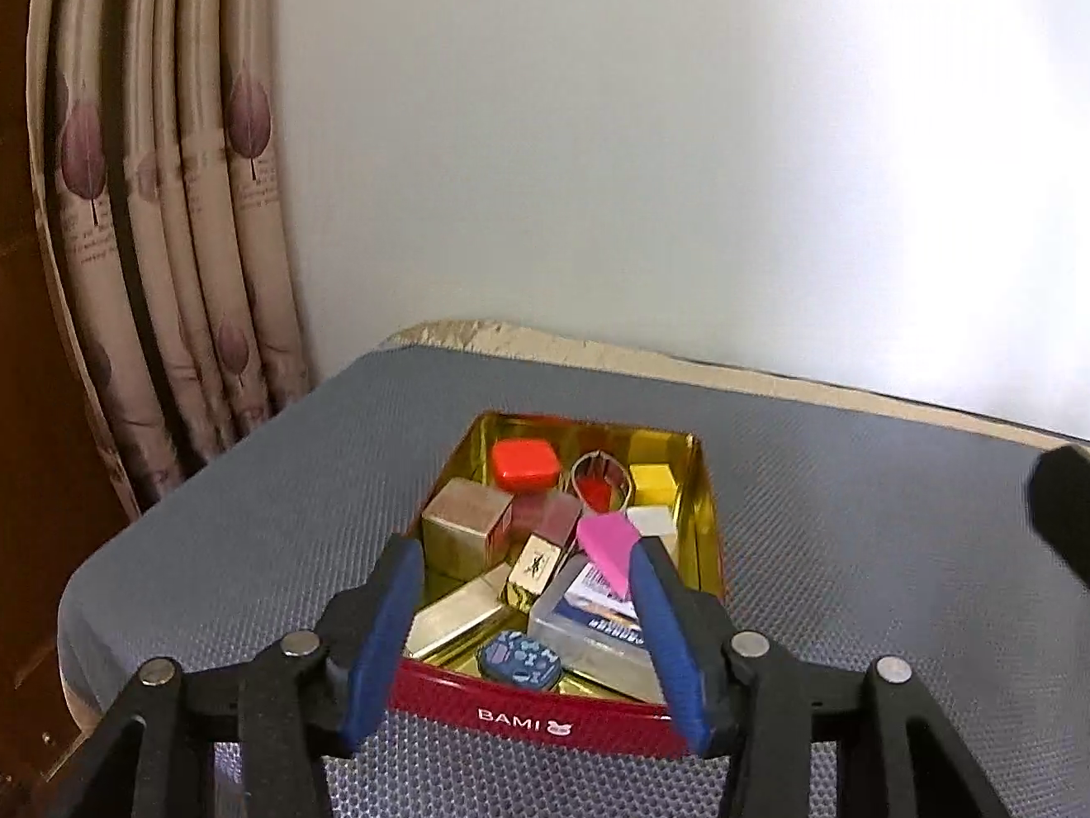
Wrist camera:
What's the actual width across the orange-red case at (526,460)?
(1) 2.6 cm
(2) 5.1 cm
=> (2) 5.1 cm
nearer the camera? the orange-red case at (526,460) or the red tin at (533,719)
(1) the orange-red case
(2) the red tin
=> (2) the red tin
I'm trying to figure out if the gold box at (462,525) or the blue patterned oval tin at (520,658) is closer to the camera. Which?
(1) the gold box
(2) the blue patterned oval tin
=> (2) the blue patterned oval tin
What depth would a depth sensor at the camera report for the pink block at (606,545)?
(1) 28.6 cm
(2) 13.9 cm
(3) 6.8 cm
=> (1) 28.6 cm
